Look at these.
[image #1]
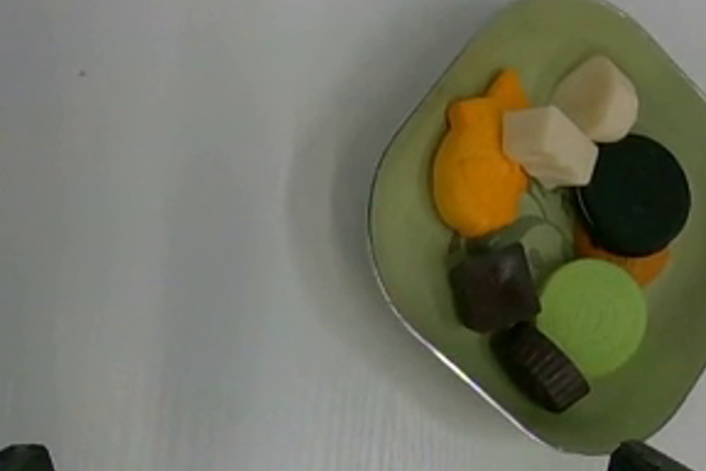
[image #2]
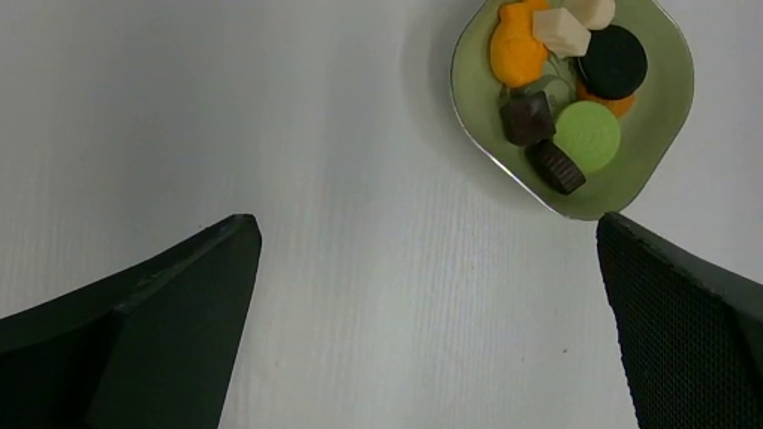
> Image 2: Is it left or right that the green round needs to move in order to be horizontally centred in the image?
left
